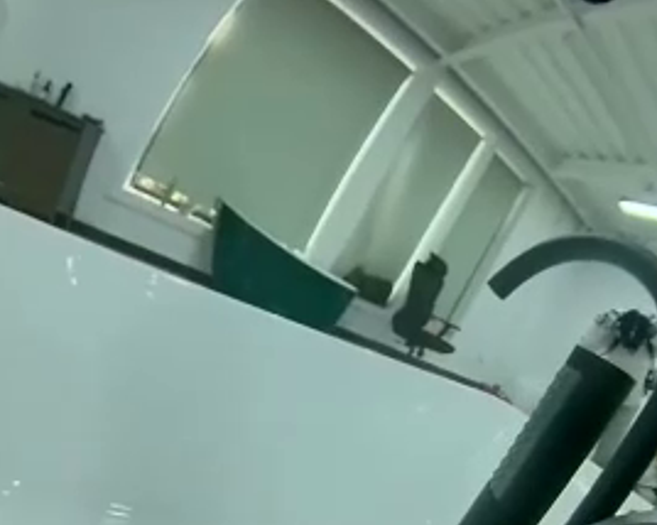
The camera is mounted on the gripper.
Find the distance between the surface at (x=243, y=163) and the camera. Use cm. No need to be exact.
Somewhere near 337 cm.
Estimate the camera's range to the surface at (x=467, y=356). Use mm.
4255 mm, roughly.
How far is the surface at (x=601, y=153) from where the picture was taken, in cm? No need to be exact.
Approximately 315 cm.
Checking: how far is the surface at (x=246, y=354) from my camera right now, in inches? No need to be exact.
Approximately 29 in.
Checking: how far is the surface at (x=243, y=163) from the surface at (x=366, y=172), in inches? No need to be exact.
~43 in
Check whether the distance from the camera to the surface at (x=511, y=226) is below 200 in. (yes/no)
yes
